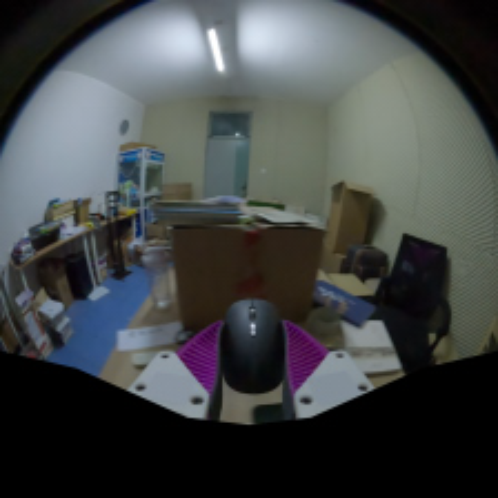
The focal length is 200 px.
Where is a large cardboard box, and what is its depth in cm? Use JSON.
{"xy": [216, 267], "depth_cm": 47.5}
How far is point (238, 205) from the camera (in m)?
0.54
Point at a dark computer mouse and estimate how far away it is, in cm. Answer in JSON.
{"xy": [252, 361], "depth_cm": 10.9}
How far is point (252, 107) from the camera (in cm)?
313.3
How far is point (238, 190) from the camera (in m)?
3.57
